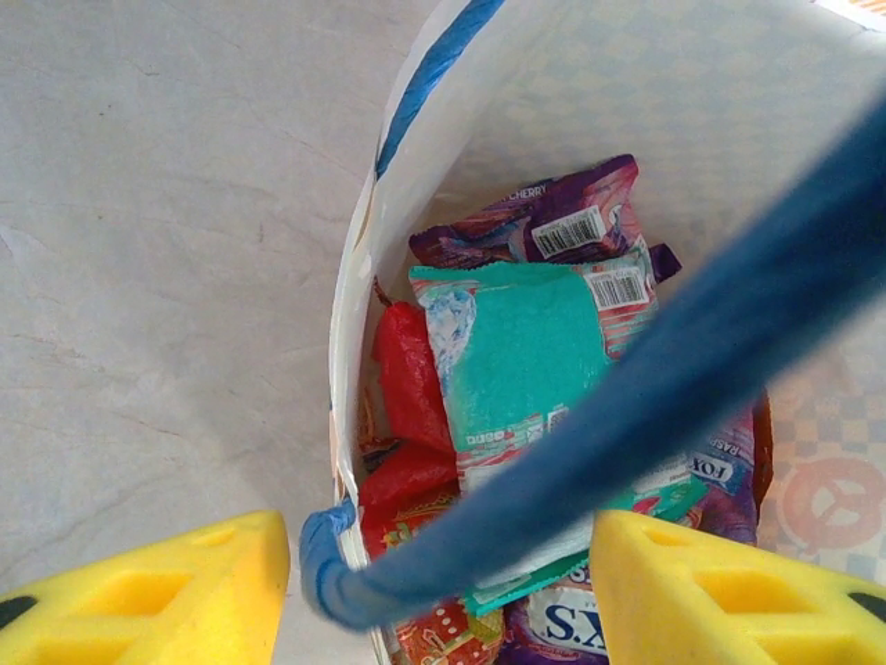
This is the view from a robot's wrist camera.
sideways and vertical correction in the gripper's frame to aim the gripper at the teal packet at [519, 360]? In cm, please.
Right 3.5 cm and down 3.9 cm
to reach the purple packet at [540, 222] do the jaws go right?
Yes
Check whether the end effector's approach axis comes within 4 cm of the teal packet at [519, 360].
No
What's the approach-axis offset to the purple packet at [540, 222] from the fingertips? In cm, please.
21.6 cm
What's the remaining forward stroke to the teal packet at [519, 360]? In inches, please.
5.3 in
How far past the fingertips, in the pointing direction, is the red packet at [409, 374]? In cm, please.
13.7 cm
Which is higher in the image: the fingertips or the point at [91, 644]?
The fingertips
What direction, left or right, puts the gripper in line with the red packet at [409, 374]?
Left
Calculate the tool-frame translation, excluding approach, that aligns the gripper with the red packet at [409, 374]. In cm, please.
Left 1.2 cm and down 4.7 cm
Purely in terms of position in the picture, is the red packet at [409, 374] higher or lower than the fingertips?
Higher
